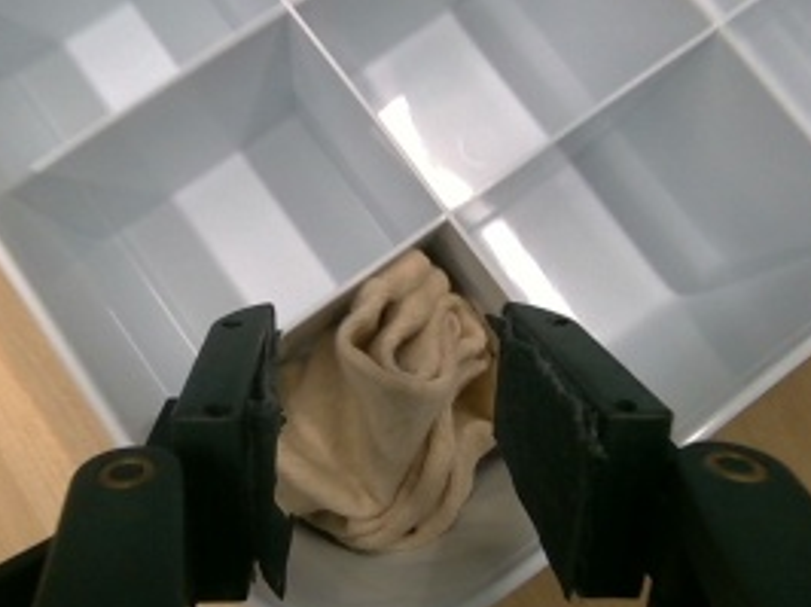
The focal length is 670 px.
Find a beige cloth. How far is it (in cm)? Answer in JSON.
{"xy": [388, 395], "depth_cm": 13.6}
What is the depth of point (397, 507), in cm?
14.5
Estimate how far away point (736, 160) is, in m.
0.173
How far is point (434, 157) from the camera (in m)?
0.205
